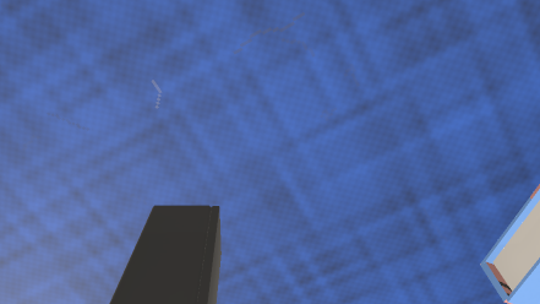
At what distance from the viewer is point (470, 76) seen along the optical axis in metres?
0.112

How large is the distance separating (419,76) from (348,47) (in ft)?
0.060

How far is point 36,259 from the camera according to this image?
133 mm

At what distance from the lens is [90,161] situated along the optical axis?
0.119 meters

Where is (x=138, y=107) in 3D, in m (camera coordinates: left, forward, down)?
(0.032, 0.113, -0.011)

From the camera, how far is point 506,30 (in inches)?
4.22

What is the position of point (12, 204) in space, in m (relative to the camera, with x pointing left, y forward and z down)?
(0.068, 0.124, 0.014)

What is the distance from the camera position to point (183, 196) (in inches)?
4.91

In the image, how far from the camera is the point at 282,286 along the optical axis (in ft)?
0.457

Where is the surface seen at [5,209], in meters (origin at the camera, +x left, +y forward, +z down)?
(0.071, 0.125, 0.015)

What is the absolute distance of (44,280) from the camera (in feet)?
0.447

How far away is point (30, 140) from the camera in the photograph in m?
0.116

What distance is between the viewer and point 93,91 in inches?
4.36
